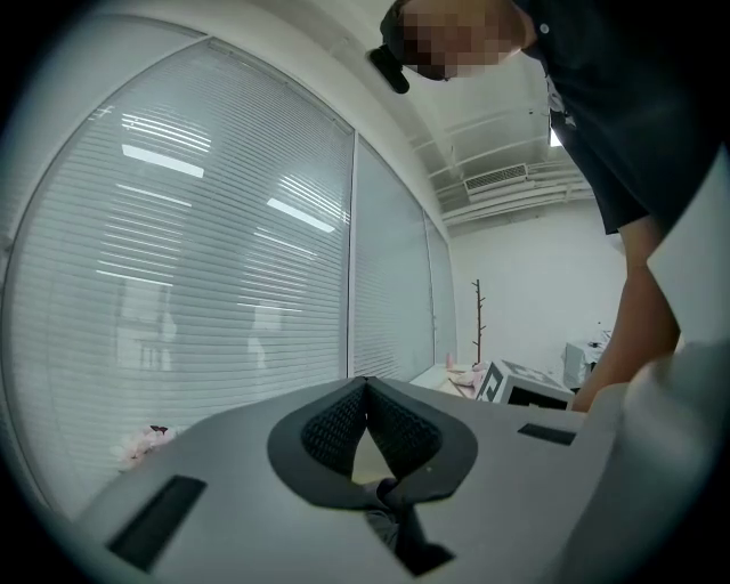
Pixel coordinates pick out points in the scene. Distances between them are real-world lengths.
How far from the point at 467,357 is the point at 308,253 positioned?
2465 mm

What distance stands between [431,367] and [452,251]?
192.1 centimetres

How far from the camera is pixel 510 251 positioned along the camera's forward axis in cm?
204.8

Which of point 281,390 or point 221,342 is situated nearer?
point 221,342

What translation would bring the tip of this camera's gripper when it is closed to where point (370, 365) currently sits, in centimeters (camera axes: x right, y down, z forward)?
(1.1, 27.7, 64.7)

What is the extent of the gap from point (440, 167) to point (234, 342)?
307.8 centimetres

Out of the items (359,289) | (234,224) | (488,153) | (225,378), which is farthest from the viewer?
(488,153)

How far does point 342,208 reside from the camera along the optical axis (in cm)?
74.5

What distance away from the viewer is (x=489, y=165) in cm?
192.9

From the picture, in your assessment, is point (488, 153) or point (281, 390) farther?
point (488, 153)

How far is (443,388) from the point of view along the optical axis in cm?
83.7

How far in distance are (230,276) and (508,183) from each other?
9.486ft

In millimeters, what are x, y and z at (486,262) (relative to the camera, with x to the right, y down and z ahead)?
(1760, -450, 2213)

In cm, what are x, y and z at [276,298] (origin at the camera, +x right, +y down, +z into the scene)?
(-26.6, 1.4, 48.0)

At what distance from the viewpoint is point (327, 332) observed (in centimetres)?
61.1

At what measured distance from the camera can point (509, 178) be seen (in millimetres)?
1571

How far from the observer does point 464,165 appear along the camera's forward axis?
2.05 metres

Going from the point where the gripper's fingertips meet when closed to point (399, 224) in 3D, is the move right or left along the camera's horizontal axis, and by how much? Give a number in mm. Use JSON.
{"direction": "right", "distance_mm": 236}

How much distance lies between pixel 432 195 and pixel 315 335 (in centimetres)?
251.2

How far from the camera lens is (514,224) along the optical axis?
2044mm

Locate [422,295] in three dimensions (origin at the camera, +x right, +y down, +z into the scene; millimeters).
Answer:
(453, 20, 1346)

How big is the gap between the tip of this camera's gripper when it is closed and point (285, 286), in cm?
47.9

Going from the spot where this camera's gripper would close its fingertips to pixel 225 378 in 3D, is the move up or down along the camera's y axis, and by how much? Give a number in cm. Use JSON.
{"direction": "down", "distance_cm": 16.0}

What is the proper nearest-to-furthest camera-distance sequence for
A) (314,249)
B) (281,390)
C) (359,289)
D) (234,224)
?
(234,224) < (281,390) < (314,249) < (359,289)

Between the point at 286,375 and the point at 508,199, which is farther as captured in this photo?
the point at 508,199

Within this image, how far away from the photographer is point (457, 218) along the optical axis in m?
2.29

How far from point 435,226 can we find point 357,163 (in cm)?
143.9
